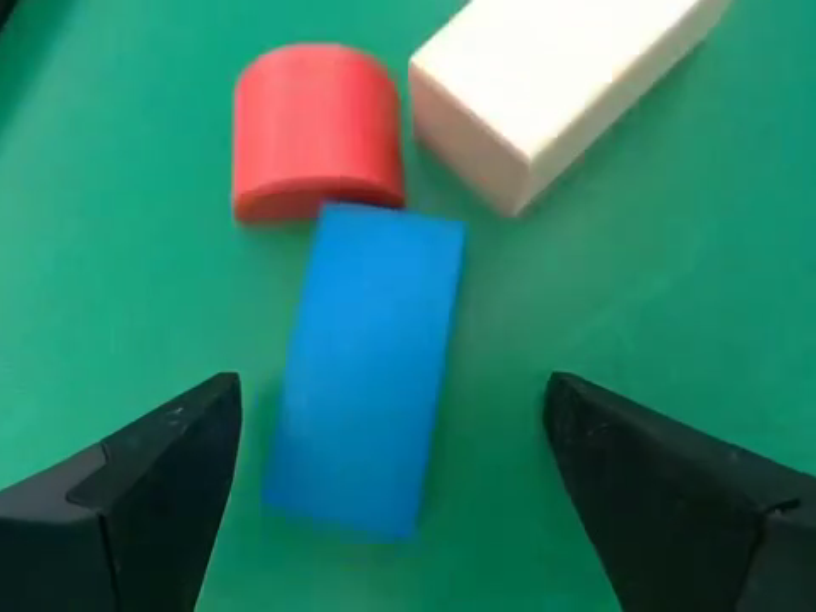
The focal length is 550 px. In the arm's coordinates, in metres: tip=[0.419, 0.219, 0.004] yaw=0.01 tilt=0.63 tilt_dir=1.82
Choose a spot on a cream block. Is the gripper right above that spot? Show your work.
Cream block: at (563, 77)
Where the gripper would land: (395, 407)
Offset right in the image ~ 0.030 m
Offset up in the image ~ 0.049 m
Image right, in the arm's axes = (cos(yaw), sin(yaw)) = (cos(0.01), sin(0.01)) = (1.000, 0.010)
Image up, in the arm's axes = (-sin(yaw), cos(yaw)) = (-0.010, 1.000)
Move = offset right * image right + offset up * image up = 0.030 * (1.000, 0.010) + 0.049 * (-0.010, 1.000) = (0.030, 0.049) m
Goal = tip + move = (0.419, 0.219) + (0.030, 0.049) = (0.449, 0.268) m
Length of the move = sqrt(0.030**2 + 0.049**2) = 0.057 m
Lined up (within 0.02 m)? 0.057 >= 0.02, so no
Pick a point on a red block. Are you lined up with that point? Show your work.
Red block: at (318, 131)
Where the gripper would land: (395, 407)
Offset right in the image ~ -0.011 m
Offset up in the image ~ 0.050 m
Image right, in the arm's axes = (cos(yaw), sin(yaw)) = (cos(0.01), sin(0.01)) = (1.000, 0.010)
Image up, in the arm's axes = (-sin(yaw), cos(yaw)) = (-0.010, 1.000)
Move = offset right * image right + offset up * image up = -0.011 * (1.000, 0.010) + 0.050 * (-0.010, 1.000) = (-0.011, 0.050) m
Goal = tip + move = (0.419, 0.219) + (-0.011, 0.050) = (0.408, 0.269) m
Length of the move = sqrt((-0.011)**2 + 0.050**2) = 0.051 m
Lined up (within 0.02 m)? 0.051 >= 0.02, so no
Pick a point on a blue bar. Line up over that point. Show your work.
Blue bar: at (366, 368)
Where the gripper would land: (395, 407)
Offset right in the image ~ -0.004 m
Offset up in the image ~ 0.005 m
Image right, in the arm's axes = (cos(yaw), sin(yaw)) = (cos(0.01), sin(0.01)) = (1.000, 0.010)
Image up, in the arm's axes = (-sin(yaw), cos(yaw)) = (-0.010, 1.000)
Move = offset right * image right + offset up * image up = -0.004 * (1.000, 0.010) + 0.005 * (-0.010, 1.000) = (-0.004, 0.005) m
Goal = tip + move = (0.419, 0.219) + (-0.004, 0.005) = (0.415, 0.224) m
Length of the move = sqrt((-0.004)**2 + 0.005**2) = 0.006 m
Lined up before the move (within 0.02 m)? 0.006 < 0.02, so yes
